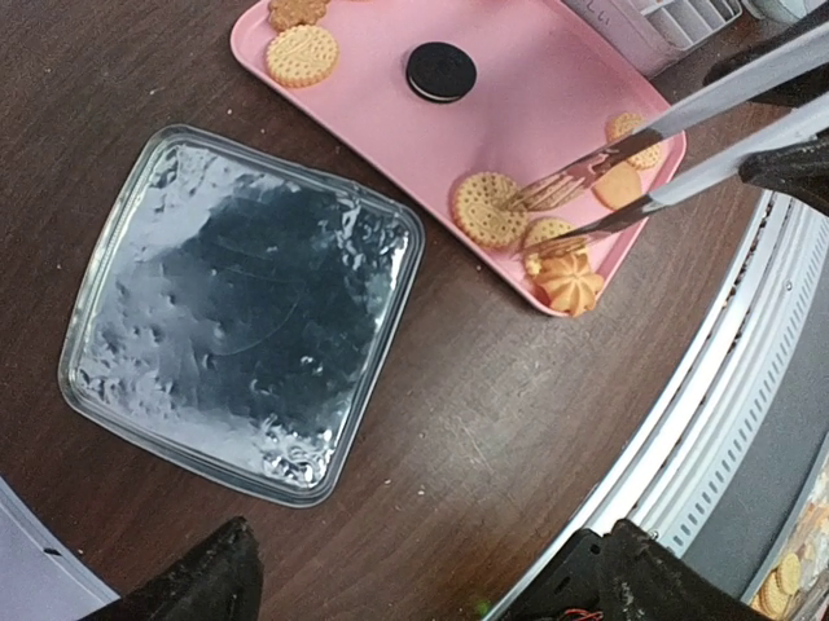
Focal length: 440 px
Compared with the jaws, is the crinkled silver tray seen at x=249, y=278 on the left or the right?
left
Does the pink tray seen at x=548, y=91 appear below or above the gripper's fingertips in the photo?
above
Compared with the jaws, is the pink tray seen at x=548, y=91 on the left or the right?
right
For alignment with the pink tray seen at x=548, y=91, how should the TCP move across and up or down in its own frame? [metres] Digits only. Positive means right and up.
0.09, 0.13
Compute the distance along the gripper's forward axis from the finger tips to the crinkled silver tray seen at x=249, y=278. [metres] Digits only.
0.16
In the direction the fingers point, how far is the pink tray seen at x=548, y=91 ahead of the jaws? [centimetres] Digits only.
26
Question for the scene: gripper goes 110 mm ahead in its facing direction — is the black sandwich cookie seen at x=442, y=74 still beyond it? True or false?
true
